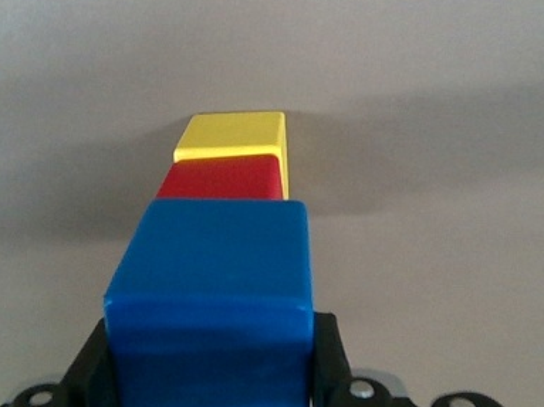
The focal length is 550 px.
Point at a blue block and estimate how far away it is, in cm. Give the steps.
Location: (210, 307)
Edge pixels: (105, 326), (313, 326)
Size in the image = 313 - 105 = 208 px
Actual size ≈ 5.0 cm
Distance from the camera = focal length × actual size / size in the image = 550 × 5.0 / 208 = 13.2 cm
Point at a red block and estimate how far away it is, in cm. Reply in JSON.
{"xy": [222, 180], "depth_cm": 22.7}
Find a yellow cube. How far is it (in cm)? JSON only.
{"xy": [230, 134], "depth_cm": 26.4}
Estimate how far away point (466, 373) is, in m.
0.348
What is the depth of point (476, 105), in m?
0.281
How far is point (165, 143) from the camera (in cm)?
30.4
